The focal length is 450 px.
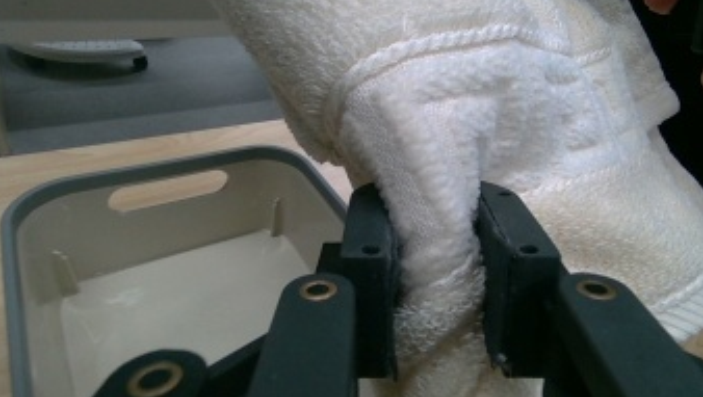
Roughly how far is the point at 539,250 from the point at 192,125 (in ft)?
5.347

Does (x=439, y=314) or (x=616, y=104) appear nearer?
(x=439, y=314)

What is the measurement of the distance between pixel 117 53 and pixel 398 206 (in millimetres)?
1946

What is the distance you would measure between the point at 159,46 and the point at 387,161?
219.3 centimetres

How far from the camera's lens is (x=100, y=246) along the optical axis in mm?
338

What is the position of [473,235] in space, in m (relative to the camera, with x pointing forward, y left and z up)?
(0.092, -0.025, -0.008)

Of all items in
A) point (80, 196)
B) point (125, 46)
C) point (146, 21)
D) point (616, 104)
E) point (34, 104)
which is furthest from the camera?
point (125, 46)

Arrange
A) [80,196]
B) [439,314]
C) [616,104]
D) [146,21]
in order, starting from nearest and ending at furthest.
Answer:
[439,314]
[616,104]
[80,196]
[146,21]

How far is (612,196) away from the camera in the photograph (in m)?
0.124

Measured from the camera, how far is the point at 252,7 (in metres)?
0.093

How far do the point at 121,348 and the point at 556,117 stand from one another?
307 mm

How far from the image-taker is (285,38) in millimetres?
93

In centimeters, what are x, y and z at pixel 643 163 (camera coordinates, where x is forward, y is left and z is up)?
(14.8, -10.1, 1.2)

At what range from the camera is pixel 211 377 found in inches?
2.44

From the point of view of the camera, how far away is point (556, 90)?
0.409ft

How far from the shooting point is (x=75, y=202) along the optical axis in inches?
12.30

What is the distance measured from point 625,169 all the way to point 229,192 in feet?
0.976

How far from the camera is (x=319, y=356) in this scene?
56mm

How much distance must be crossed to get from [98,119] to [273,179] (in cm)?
139.2

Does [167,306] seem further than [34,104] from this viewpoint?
No

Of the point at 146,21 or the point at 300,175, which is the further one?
the point at 146,21

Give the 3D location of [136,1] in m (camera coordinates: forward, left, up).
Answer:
(1.278, 0.590, 0.545)

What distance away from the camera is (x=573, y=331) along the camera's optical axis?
0.204ft
